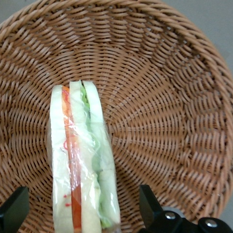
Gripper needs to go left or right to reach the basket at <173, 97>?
right
